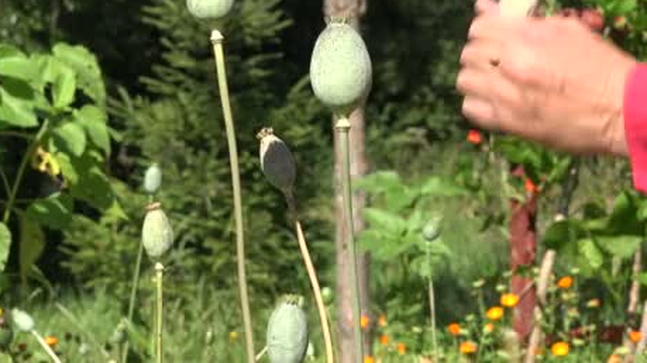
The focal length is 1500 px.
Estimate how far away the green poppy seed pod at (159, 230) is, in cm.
156.2
